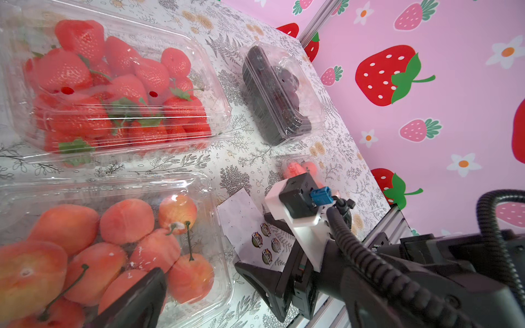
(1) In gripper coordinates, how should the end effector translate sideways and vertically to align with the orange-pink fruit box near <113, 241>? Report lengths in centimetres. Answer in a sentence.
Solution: It's 12.7 cm left and 3.8 cm down in the gripper's frame.
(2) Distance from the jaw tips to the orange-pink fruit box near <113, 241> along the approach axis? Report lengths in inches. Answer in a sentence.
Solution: The forward offset of the orange-pink fruit box near <113, 241> from the gripper's fingertips along the approach axis is 2.2 in.
